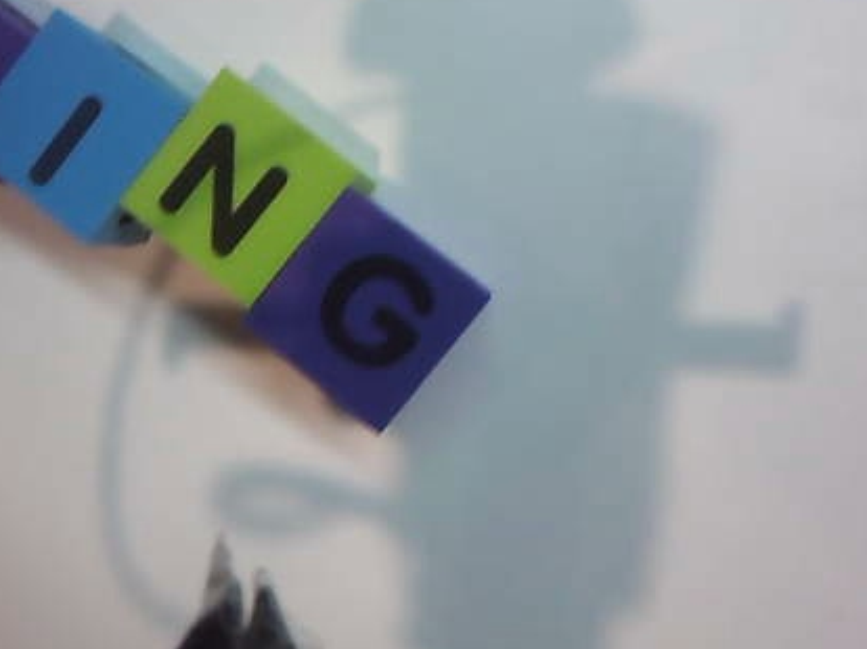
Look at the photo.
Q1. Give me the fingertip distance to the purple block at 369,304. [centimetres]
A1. I'd put it at 16.6 cm.

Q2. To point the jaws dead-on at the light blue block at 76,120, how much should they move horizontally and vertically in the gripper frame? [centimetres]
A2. To line the gripper up with the light blue block at 76,120 in its own frame, it should move 6.9 cm to the left and 3.4 cm down.

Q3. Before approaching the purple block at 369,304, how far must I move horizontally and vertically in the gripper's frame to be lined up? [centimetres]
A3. To center the purple block at 369,304 on the tool axis, the gripper moves 1.6 cm to the right and 7.1 cm down.

